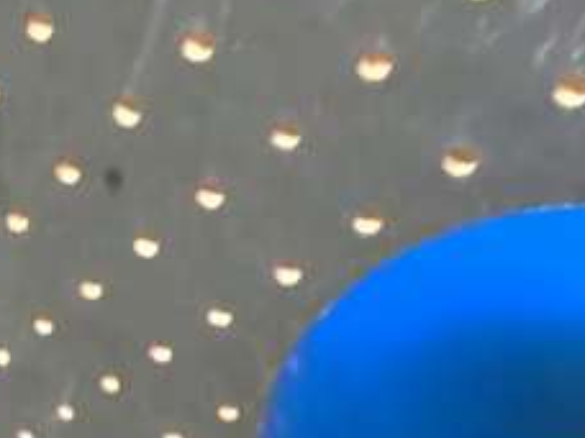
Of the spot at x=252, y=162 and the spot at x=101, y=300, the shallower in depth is the spot at x=252, y=162.
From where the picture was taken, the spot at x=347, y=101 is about 12.0 centimeters away.
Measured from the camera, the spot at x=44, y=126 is 13.9 centimeters away.
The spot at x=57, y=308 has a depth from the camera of 16.1 centimeters.
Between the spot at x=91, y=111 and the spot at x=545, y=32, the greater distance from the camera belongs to the spot at x=91, y=111.
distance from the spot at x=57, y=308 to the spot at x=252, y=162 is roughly 5.6 centimeters
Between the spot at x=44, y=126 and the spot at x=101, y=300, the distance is 3.5 centimeters.
